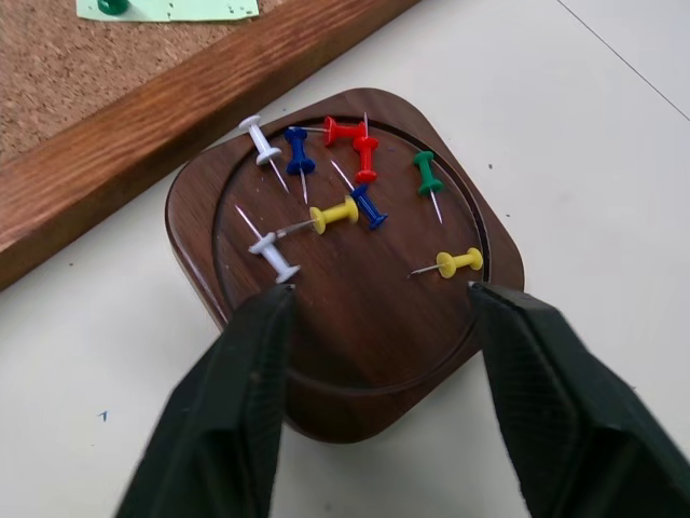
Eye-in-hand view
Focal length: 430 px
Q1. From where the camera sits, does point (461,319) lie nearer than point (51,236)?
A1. No

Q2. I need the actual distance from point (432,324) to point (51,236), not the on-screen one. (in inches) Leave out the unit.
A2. 4.1

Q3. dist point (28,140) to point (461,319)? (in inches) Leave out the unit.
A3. 5.0

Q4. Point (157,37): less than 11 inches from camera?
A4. Yes

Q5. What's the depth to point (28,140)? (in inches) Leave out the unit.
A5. 4.2

